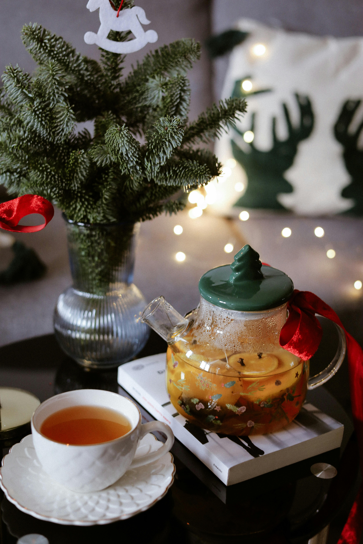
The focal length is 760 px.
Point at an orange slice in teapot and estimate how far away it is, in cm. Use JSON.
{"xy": [253, 363], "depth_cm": 69.6}
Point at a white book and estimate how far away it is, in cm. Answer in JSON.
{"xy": [233, 447], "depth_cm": 70.3}
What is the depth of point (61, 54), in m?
0.770
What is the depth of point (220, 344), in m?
0.709
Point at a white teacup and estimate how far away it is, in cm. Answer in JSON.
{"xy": [93, 456], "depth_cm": 62.5}
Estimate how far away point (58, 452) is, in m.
0.625
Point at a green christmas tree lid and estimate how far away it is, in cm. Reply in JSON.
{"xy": [246, 284], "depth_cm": 69.2}
